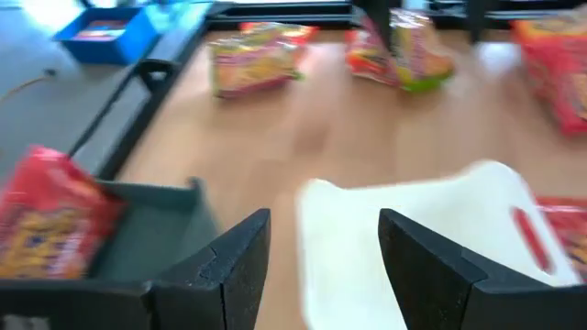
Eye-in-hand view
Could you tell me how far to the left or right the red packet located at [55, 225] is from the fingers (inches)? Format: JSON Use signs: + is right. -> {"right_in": -10.2}
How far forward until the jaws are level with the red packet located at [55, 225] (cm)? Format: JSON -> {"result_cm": 16.8}
